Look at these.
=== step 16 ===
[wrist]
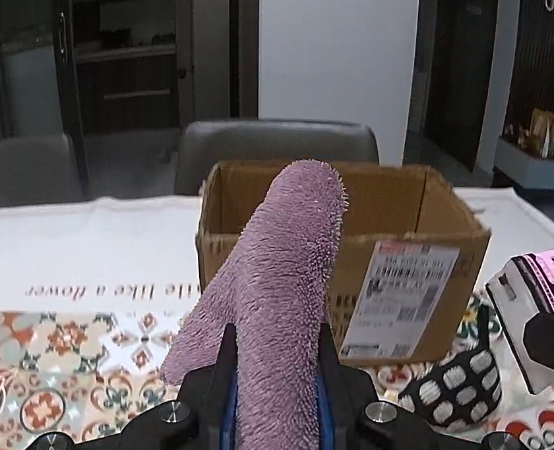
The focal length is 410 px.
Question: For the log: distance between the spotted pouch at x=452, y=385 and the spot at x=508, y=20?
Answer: 2.72 m

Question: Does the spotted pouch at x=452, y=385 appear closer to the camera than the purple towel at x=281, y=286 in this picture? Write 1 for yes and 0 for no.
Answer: 0

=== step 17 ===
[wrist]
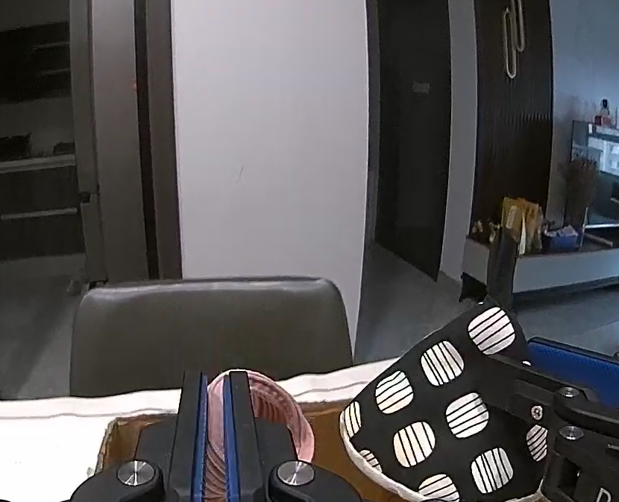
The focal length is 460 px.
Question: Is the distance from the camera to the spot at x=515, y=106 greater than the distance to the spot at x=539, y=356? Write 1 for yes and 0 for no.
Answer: 1

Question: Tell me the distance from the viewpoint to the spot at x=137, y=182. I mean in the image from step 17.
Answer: 1.31 m

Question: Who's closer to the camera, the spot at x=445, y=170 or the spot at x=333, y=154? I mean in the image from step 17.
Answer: the spot at x=333, y=154

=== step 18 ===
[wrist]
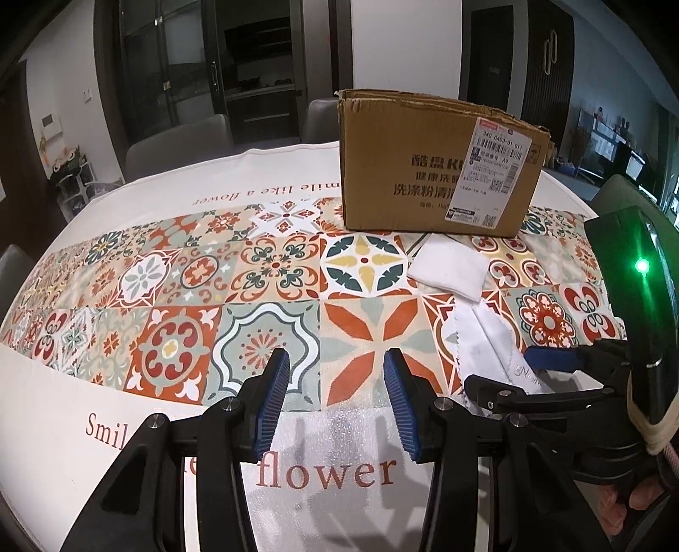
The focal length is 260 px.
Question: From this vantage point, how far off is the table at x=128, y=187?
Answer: 0.53 m

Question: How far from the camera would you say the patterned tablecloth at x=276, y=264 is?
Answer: 0.26 m

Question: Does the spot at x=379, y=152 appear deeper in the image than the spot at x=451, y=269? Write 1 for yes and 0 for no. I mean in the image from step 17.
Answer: 1

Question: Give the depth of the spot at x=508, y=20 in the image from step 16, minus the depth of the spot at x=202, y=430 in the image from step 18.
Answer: 2.04 m

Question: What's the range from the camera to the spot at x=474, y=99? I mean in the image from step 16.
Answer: 2.71 m

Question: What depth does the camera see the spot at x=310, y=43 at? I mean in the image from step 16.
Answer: 1.33 m

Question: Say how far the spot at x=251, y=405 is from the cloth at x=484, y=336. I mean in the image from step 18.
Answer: 0.19 m

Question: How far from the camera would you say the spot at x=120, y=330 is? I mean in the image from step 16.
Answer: 0.40 m

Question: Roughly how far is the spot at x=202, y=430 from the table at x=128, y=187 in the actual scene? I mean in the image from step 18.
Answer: 0.80 m

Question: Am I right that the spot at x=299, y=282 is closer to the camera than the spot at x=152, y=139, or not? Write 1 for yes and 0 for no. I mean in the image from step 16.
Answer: 1

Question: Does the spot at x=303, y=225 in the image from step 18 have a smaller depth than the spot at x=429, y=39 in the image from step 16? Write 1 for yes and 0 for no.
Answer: 1

